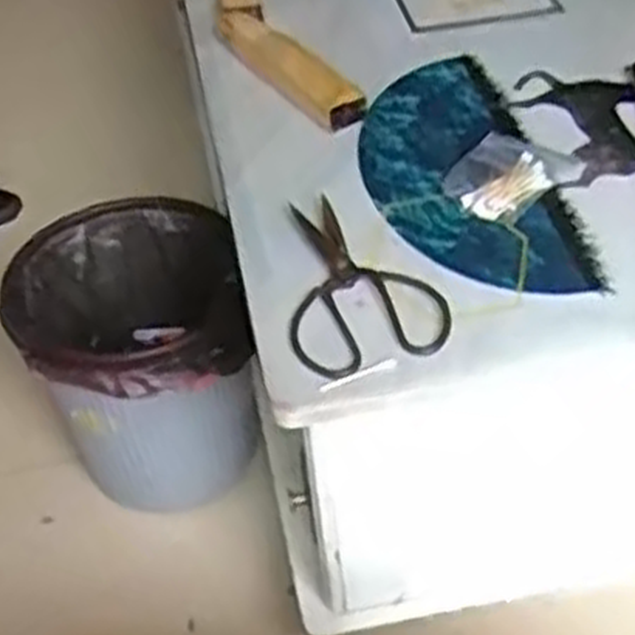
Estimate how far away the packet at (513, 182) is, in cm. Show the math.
Edge pixels: (469, 214), (571, 154)
True span across the view ≈ 9.9 cm
Apparent span = √((571 - 469)² + (214 - 154)²) = 118 px
Focal length ≈ 1040 px
Depth = focal length × true span / apparent span = 1040 × 9.9 / 118 = 87.3 cm
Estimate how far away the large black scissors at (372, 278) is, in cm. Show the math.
Edge pixels: (325, 196), (325, 380)
True span across the view ≈ 14.1 cm
Apparent span = 380 - 196 = 184 px
Depth = focal length × true span / apparent span = 1040 × 14.1 / 184 = 79.7 cm
